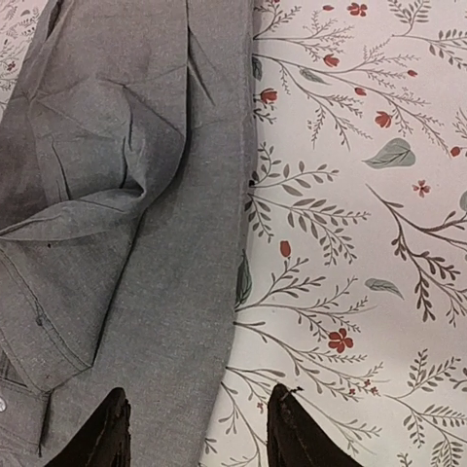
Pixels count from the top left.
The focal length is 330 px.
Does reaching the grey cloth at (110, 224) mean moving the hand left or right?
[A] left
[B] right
A

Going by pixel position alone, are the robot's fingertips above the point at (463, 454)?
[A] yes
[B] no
A

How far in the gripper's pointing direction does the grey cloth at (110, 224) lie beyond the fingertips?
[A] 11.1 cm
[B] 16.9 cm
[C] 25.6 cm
A

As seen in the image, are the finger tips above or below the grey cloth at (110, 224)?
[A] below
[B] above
A

